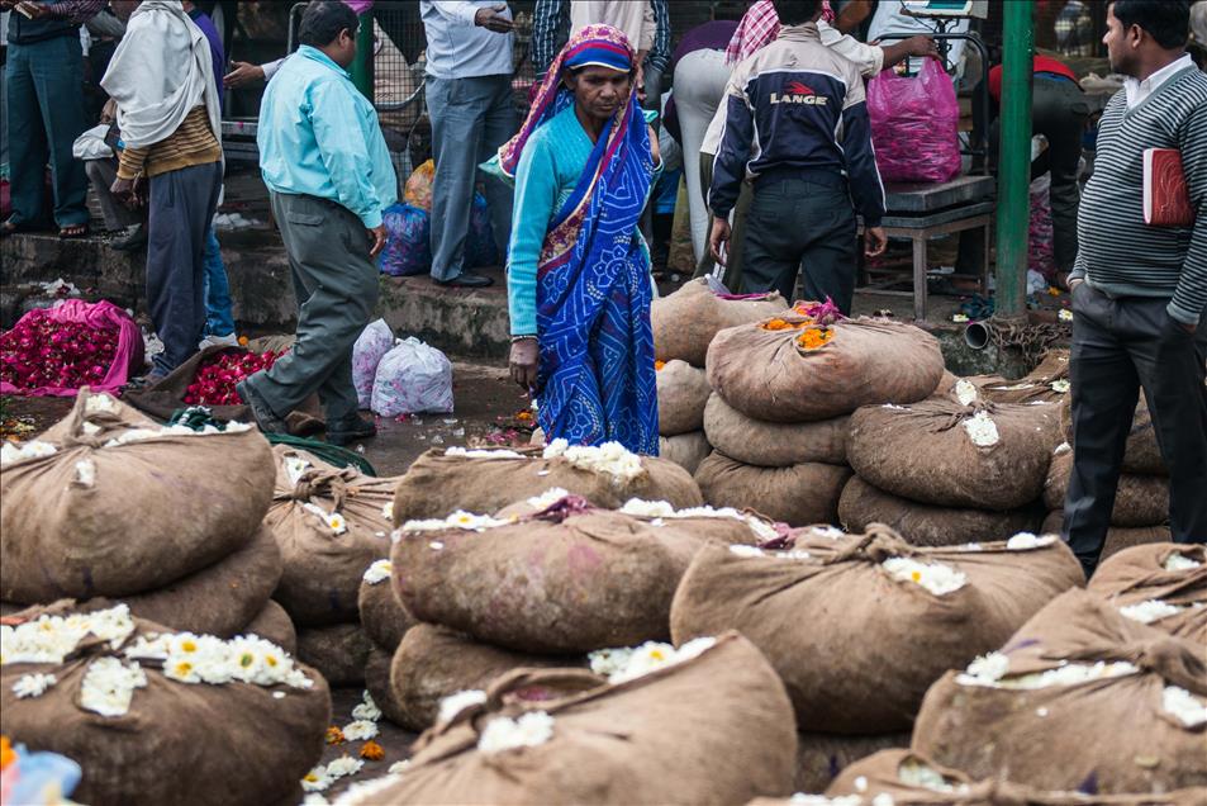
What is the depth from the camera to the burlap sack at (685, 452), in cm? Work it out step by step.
Edge pixels: (660, 448), (711, 448)
True span parallel to the image plane ≈ 20.4 cm
Span in pixels = 711 − 660 = 51 px
Focal length ≈ 3090 px
Depth = focal length × true span ÷ span in pixels = 3090 × 20.4 ÷ 51 = 1236.0 cm
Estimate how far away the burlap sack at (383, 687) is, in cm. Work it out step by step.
Edge pixels: (377, 647), (391, 723)
True span parallel to the image plane ≈ 21.2 cm
Span in pixels = √((391 − 377)² + (723 − 647)²) = 77 px
Depth = focal length × true span ÷ span in pixels = 3090 × 21.2 ÷ 77 = 850.8 cm
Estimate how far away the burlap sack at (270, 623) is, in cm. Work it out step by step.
Edge pixels: (245, 627), (297, 649)
True span parallel to the image plane ≈ 14.8 cm
Span in pixels = √((297 − 245)² + (649 − 627)²) = 56 px
Depth = focal length × true span ÷ span in pixels = 3090 × 14.8 ÷ 56 = 816.6 cm
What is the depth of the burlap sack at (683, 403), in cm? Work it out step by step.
Edge pixels: (676, 359), (676, 436)
True span parallel to the image plane ≈ 30.1 cm
Span in pixels = 436 − 359 = 77 px
Depth = focal length × true span ÷ span in pixels = 3090 × 30.1 ÷ 77 = 1207.9 cm
